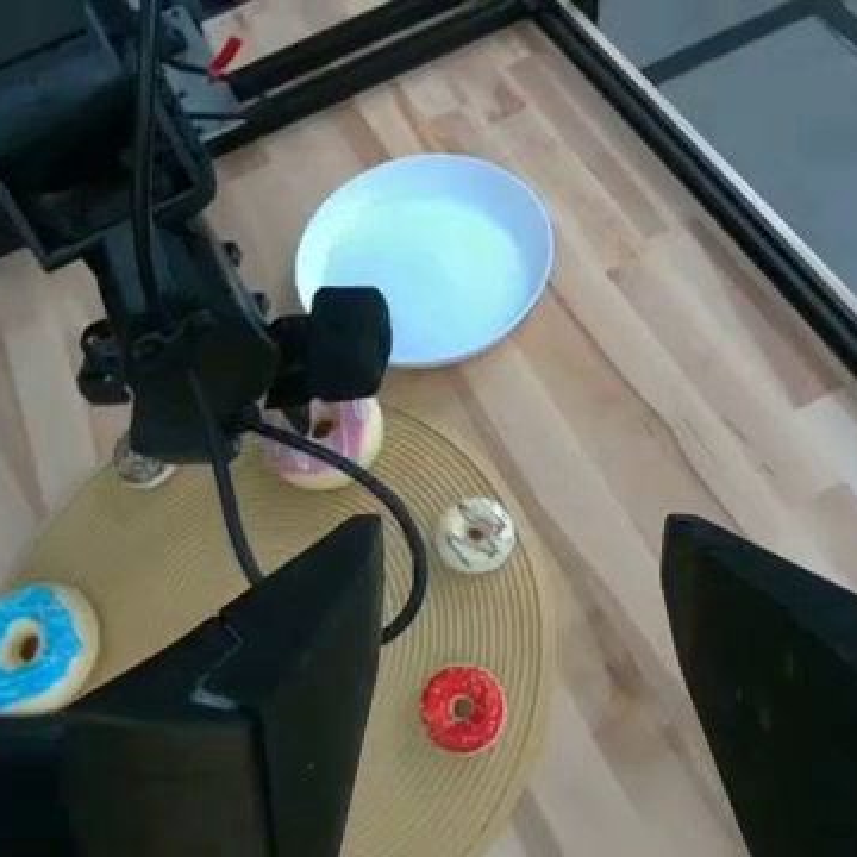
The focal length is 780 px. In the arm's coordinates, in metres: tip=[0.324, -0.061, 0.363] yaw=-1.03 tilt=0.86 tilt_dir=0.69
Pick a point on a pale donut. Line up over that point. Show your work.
Pale donut: pixel (477, 532)
Going straight down, the gripper lands at: (597, 770)
Error right in the image ≈ -0.065 m
Error up in the image ≈ 0.138 m
Image right, in the arm's axes = (cos(yaw), sin(yaw)) = (cos(-1.03), sin(-1.03)) = (0.515, -0.857)
Image up, in the arm's axes = (-sin(yaw), cos(yaw)) = (0.857, 0.515)
Move = error right × image right + error up × image up = -0.065 × (0.515, -0.857) + 0.138 × (0.857, 0.515) = (0.085, 0.127) m
Target = tip + move = (0.324, -0.061) + (0.085, 0.127) = (0.409, 0.066) m
Length of the move = √(0.085² + 0.127²) = 0.153 m
Lined up before moving (within 0.02 m)? 0.153 ≥ 0.02, so no
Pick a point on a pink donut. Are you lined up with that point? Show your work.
Pink donut: pixel (355, 424)
Going straight down, the gripper lands at: (597, 770)
Error right in the image ≈ -0.141 m
Error up in the image ≈ 0.208 m
Image right, in the arm's axes = (cos(yaw), sin(yaw)) = (cos(-1.03), sin(-1.03)) = (0.515, -0.857)
Image up, in the arm's axes = (-sin(yaw), cos(yaw)) = (0.857, 0.515)
Move = error right × image right + error up × image up = -0.141 × (0.515, -0.857) + 0.208 × (0.857, 0.515) = (0.106, 0.228) m
Target = tip + move = (0.324, -0.061) + (0.106, 0.228) = (0.430, 0.167) m
Length of the move = √(0.106² + 0.228²) = 0.251 m
Lined up (within 0.02 m)? 0.251 ≥ 0.02, so no
